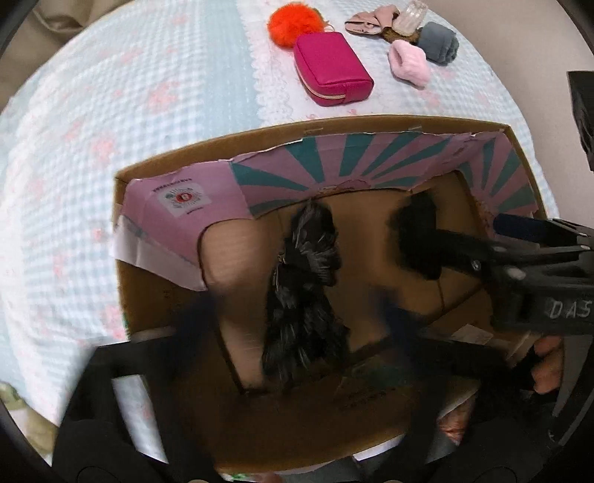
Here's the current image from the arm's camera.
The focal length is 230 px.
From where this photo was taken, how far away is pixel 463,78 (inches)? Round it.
around 11 inches
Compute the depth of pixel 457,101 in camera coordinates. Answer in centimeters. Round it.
around 27 centimeters
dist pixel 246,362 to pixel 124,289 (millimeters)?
around 136 millimeters
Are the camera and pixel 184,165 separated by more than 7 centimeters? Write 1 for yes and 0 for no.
1
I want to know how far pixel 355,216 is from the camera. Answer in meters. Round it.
around 0.21 meters
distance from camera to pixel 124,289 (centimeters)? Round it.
around 10 centimeters
